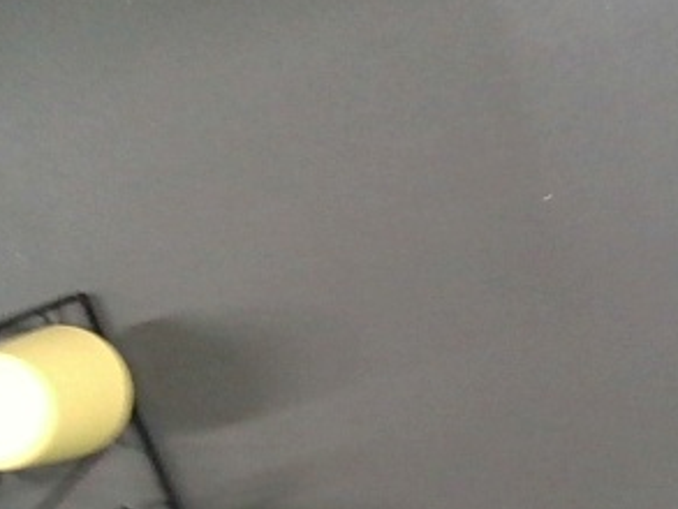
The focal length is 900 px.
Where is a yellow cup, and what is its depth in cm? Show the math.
Pixel: (45, 396)
Edge pixels: (12, 338), (53, 461)
Span in pixels = √((53 − 12)² + (461 − 338)²) = 130 px
Actual span ≈ 6.4 cm
Distance from the camera = focal length × actual span / span in pixels = 900 × 6.4 / 130 = 44.3 cm
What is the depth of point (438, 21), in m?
0.544
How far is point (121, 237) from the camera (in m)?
0.561
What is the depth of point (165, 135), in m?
0.549
